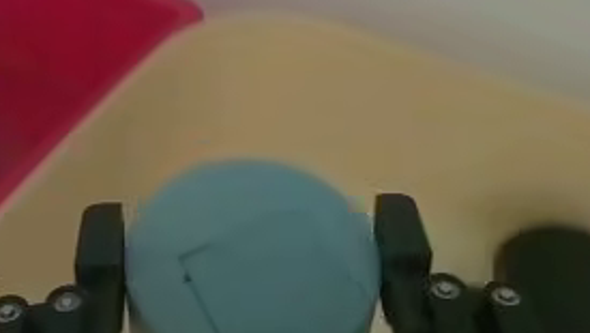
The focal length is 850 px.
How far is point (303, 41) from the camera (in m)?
0.335
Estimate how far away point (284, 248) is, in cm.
16.3
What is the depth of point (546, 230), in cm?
33.0
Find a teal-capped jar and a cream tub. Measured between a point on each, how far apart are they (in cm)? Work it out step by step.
Teal-capped jar: at (247, 278), depth ≈ 15.9 cm
Cream tub: at (425, 104), depth ≈ 32.8 cm
Offset in the image plane ≈ 7.9 cm
Depth offset = 32.8 − 15.9 = 16.9 cm
Straight-line distance = √(offset in the image plane² + depth offset²) = √(7.9² + 16.9²) = 18.7 cm
